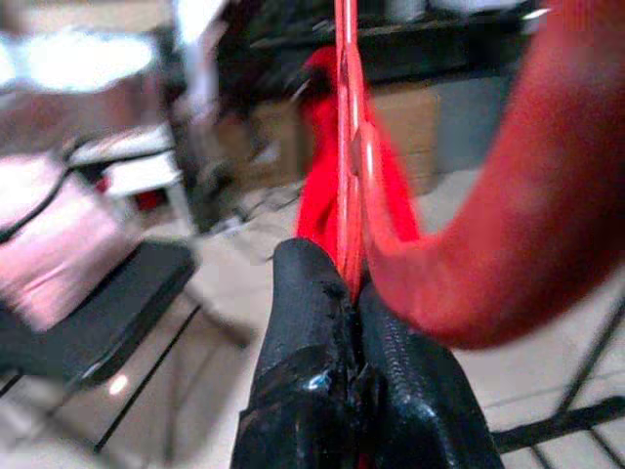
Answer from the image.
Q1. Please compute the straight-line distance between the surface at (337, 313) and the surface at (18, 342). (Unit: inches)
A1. 35.3in

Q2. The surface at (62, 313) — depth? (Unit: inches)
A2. 30.5in

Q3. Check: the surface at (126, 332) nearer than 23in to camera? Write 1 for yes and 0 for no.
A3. 0

